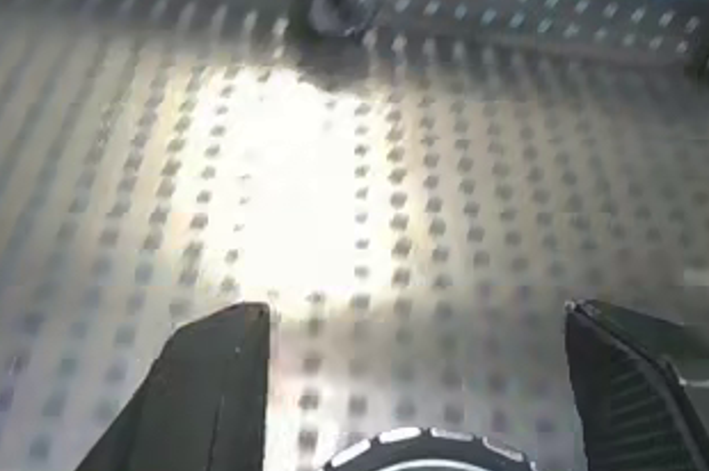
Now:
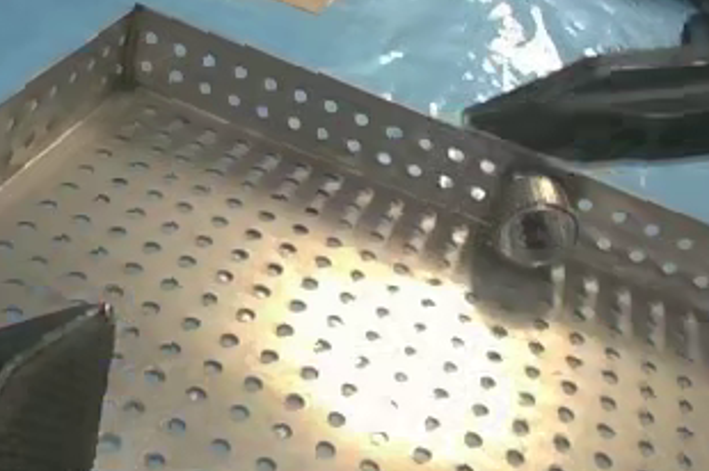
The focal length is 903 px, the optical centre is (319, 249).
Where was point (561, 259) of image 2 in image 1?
[369, 26]
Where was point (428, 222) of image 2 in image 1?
[250, 20]
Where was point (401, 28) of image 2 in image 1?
out of view
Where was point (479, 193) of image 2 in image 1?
out of view
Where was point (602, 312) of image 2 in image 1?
[412, 61]
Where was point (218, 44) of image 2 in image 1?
out of view
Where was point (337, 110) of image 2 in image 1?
out of view
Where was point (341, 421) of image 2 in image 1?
[211, 182]
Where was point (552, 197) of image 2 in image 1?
out of view
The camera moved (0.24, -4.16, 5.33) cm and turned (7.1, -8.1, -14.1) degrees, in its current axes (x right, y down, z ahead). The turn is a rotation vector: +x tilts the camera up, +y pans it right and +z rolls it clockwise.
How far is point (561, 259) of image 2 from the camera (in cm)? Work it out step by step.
Same point in image 1: (369, 26)
Lens distortion: small
With the camera's turn undone = (369, 26) rotated by (-7.1, 8.1, 14.1) degrees = (535, 172)
Parallax in y = 172 - 259 = -87 px
Pixels from centre = 172 - 249 = -77 px
Depth = (focal length · move down - pixels from centre · move ahead) / parallax = (903 · (-4.16) - (-77) · 5.33) / (-87) = (-3756.48 - (-410.41)) / (-87) = -3346.07 / (-87) = 38.5 cm
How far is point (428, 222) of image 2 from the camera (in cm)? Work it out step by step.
Same point in image 1: (250, 20)
Lens distortion: small
With the camera's turn undone = (250, 20) rotated by (-7.1, 8.1, 14.1) degrees = (420, 140)
Parallax in y = 140 - 222 = -82 px
Pixels from centre = 140 - 249 = -109 px
Depth = (focal length · move down - pixels from centre · move ahead) / parallax = (903 · (-4.16) - (-109) · 5.33) / (-82) = (-3756.48 - (-580.97)) / (-82) = -3175.51 / (-82) = 38.7 cm
